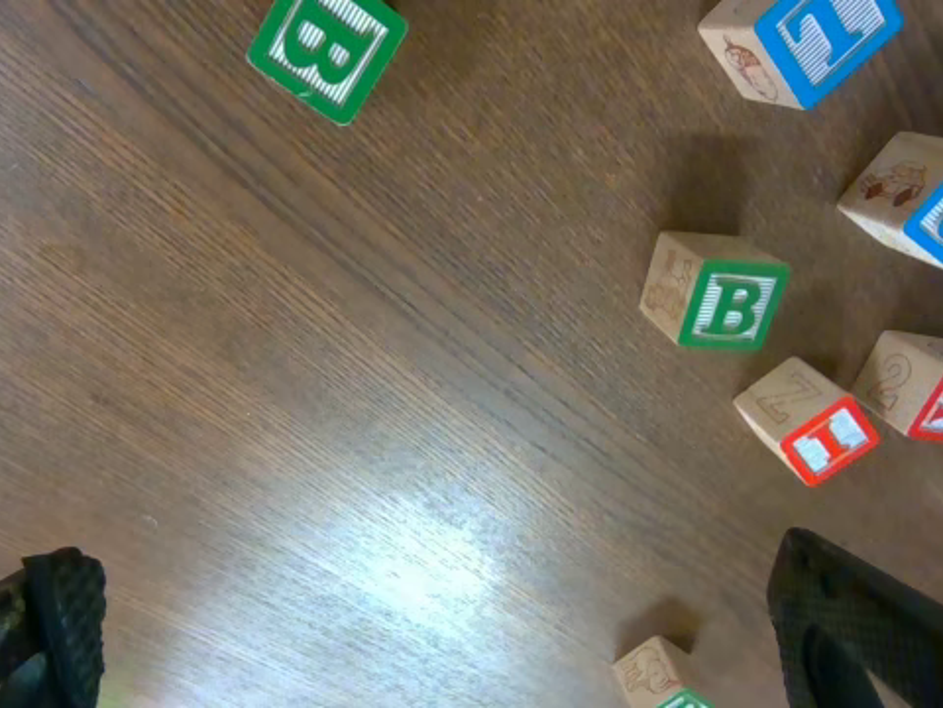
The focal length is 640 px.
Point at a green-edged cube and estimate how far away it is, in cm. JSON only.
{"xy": [716, 284], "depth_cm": 19.6}
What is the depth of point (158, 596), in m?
0.275
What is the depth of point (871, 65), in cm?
20.0
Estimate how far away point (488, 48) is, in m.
0.188
